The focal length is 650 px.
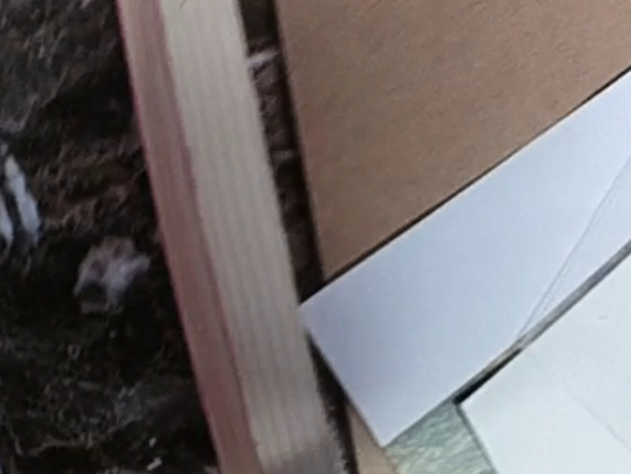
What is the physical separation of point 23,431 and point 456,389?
0.096 m

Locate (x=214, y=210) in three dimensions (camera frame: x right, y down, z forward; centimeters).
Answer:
(-1.9, -0.5, 12.2)

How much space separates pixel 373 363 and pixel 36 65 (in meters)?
0.094

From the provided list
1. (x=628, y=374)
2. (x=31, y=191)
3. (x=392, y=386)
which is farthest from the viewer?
(x=628, y=374)

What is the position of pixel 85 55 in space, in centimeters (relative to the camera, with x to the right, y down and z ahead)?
(-4.6, -3.6, 12.2)

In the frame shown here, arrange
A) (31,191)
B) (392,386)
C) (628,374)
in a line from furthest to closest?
(628,374) → (392,386) → (31,191)

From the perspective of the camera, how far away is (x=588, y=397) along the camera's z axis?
15.7 centimetres

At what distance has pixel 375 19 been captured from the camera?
0.139 m

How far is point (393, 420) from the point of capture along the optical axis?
141 millimetres

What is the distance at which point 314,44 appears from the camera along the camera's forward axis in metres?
0.135

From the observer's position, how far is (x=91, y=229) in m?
0.123

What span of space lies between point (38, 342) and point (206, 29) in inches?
2.72

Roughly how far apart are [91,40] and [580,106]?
0.119m

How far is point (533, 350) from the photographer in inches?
5.97

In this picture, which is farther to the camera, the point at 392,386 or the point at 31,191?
the point at 392,386

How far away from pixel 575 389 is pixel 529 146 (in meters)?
0.064

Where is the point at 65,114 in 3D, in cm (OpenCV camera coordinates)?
(-5.0, -2.4, 12.1)

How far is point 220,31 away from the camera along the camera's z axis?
4.44 inches

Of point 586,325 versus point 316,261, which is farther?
point 586,325

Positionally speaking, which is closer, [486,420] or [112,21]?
[112,21]

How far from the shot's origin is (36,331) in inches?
4.72

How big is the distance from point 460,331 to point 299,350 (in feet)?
0.129

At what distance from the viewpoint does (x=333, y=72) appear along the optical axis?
0.446 feet
